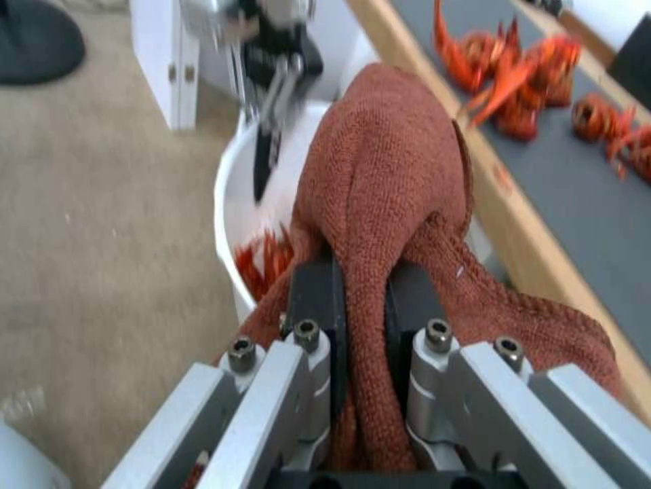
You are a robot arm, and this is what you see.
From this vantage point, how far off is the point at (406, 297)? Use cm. The depth is 10.0 centimeters.
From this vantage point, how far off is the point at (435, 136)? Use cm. The depth is 14.1 centimeters.
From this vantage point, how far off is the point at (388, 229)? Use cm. The depth is 11.2 centimeters.
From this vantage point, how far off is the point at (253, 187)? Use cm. The depth is 32.8 centimeters.
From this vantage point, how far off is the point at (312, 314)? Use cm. The depth is 9.6 centimeters.
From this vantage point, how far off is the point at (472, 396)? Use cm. The depth is 7.1 centimeters.
